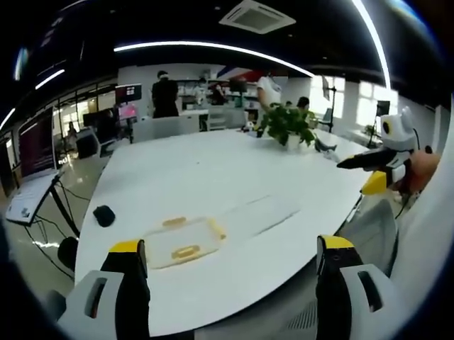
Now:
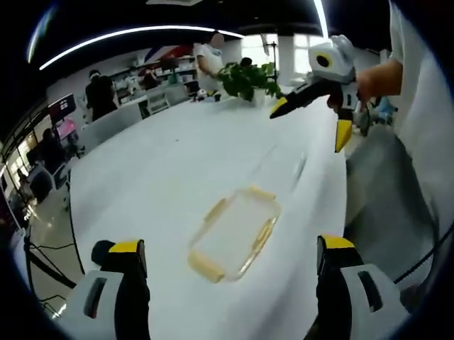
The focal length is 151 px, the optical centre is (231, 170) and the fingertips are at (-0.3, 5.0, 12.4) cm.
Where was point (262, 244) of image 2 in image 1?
[184, 259]
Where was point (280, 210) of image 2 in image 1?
[218, 249]
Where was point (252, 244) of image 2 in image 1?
[172, 253]
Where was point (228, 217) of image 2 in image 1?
[180, 232]
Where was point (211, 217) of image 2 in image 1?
[170, 226]
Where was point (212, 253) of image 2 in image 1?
[153, 246]
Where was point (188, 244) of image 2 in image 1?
[144, 234]
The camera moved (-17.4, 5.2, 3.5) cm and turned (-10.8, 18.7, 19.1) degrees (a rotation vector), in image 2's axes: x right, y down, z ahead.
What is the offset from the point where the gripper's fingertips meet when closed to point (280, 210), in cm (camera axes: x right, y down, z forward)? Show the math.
Match in image 1: (218, 249)
Lens distortion: small
With the camera's turn undone = (218, 249) rotated by (10.8, -18.7, -19.1) degrees = (191, 227)
Shift in x = 191 - 280 = -89 px
Pixels from centre = 191 - 231 = -40 px
Depth = (focal length × move right - pixels from centre × move ahead) / shift = (151 × (-17.4) - (-40) × 3.5) / (-89) = (-2627.4 - (-140)) / (-89) = -2487.4 / (-89) = 27.9 cm
Right of the camera ≈ 9.8 cm
Down from the camera ≈ 8.0 cm
From the fingertips = (right, down, depth) - fingertips = (9.8, 8.0, 27.9) - (-0.3, 5.0, 12.4) = (10.1, 3.0, 15.5) cm
If I closed now, would that point be between the fingertips? no
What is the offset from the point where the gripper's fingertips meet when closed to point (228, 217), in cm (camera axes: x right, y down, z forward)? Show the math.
Match in image 1: (180, 232)
Lens distortion: small
With the camera's turn undone = (180, 232) rotated by (10.8, -18.7, -19.1) degrees = (146, 230)
Shift in x = 146 - 228 = -82 px
Pixels from centre = 146 - 231 = -85 px
Depth = (focal length × move right - pixels from centre × move ahead) / shift = (151 × (-17.4) - (-85) × 3.5) / (-82) = (-2627.4 - (-297.5)) / (-82) = -2329.9 / (-82) = 28.4 cm
Right of the camera ≈ -0.6 cm
Down from the camera ≈ 9.2 cm
From the fingertips = (right, down, depth) - fingertips = (-0.6, 9.2, 28.4) - (-0.3, 5.0, 12.4) = (-0.3, 4.2, 16.0) cm
If I closed now, would that point be between the fingertips? no
